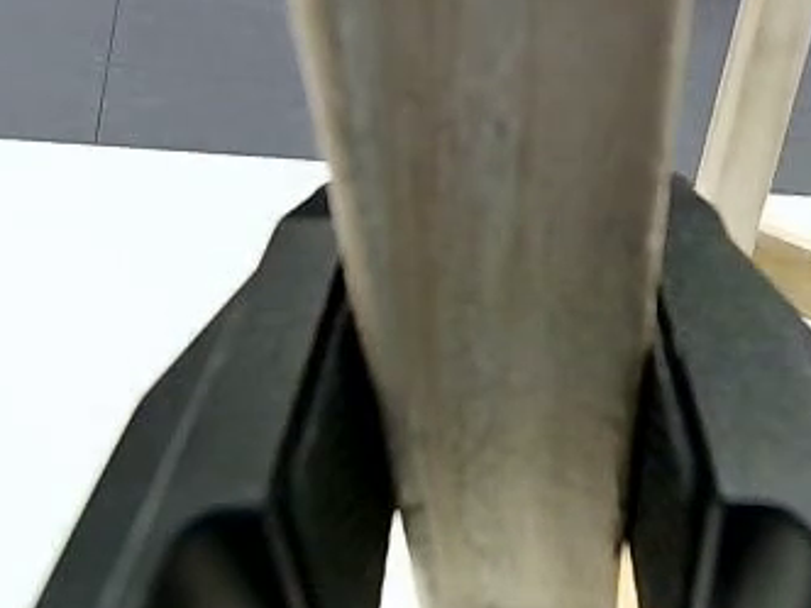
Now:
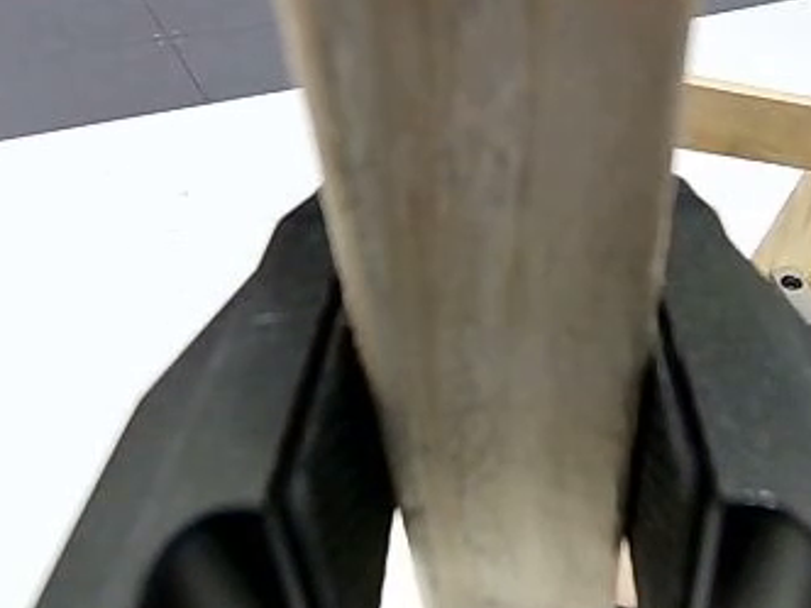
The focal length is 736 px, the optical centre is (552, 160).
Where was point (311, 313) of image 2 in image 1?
on the gripper
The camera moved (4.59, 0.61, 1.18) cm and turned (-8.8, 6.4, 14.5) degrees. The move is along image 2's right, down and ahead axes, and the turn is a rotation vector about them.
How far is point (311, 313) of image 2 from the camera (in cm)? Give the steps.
Same point in image 1: it moves with the camera, so can't triangulate
Depth ≈ 6.2 cm
